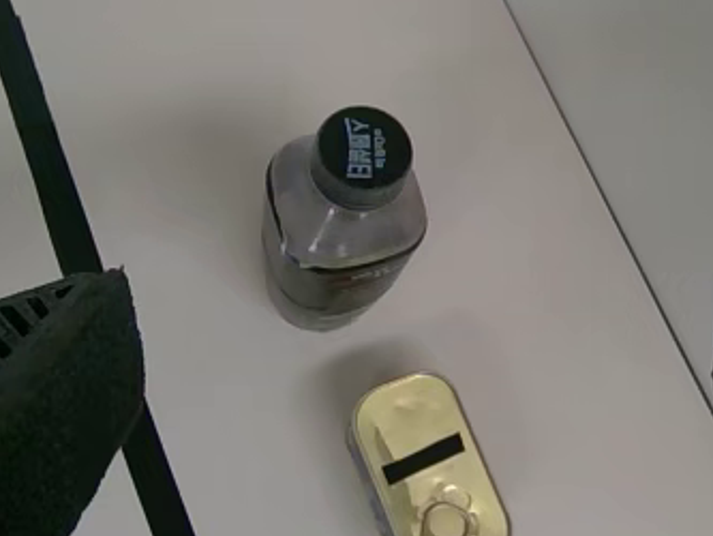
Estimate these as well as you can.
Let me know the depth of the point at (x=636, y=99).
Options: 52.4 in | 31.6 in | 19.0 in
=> 19.0 in
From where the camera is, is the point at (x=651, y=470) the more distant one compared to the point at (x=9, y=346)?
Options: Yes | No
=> Yes
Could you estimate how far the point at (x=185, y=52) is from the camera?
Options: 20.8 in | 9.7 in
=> 20.8 in
